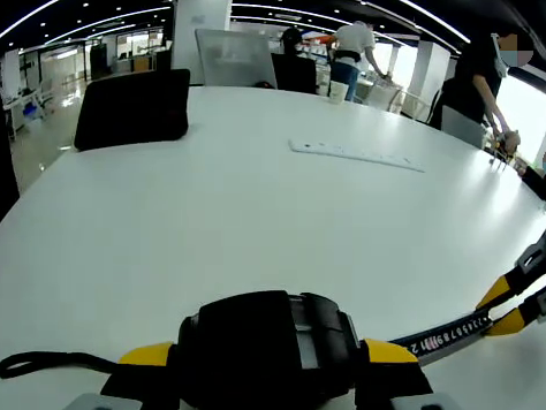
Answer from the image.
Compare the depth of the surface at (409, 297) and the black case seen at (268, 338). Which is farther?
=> The surface at (409, 297).
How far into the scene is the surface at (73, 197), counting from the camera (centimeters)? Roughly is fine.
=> About 25 centimeters.
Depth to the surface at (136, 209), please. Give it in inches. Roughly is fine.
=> About 10 inches.
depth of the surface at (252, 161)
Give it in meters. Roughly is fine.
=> About 0.36 meters.
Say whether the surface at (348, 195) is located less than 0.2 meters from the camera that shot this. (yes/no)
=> No.
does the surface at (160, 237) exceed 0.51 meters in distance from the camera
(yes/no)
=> No.
